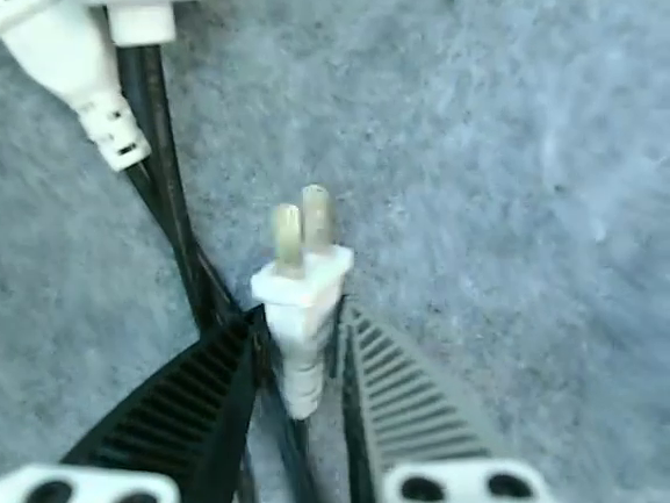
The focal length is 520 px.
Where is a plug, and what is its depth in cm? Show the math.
Pixel: (300, 285)
Edge pixels: (252, 289), (334, 309)
Size in the image = sqrt((334 - 252)^2 + (309 - 289)^2) = 84 px
Real size: about 1.8 cm
Depth = focal length * real size / size in the image = 520 * 1.8 / 84 = 11.1 cm
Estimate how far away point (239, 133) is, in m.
0.112
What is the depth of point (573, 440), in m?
0.125
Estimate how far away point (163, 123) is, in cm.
10.7
